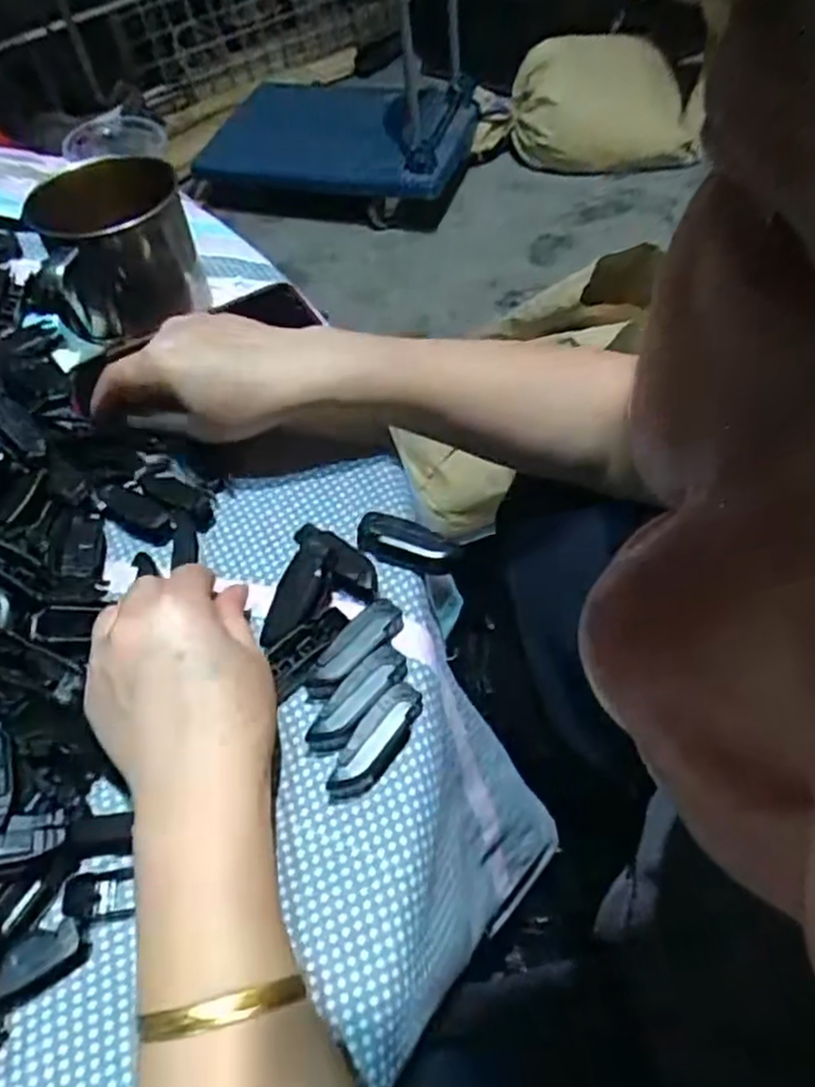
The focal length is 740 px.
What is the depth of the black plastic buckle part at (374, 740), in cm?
32.2
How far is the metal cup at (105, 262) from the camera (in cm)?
46.4
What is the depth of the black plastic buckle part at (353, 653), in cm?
34.6
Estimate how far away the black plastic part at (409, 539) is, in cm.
38.0
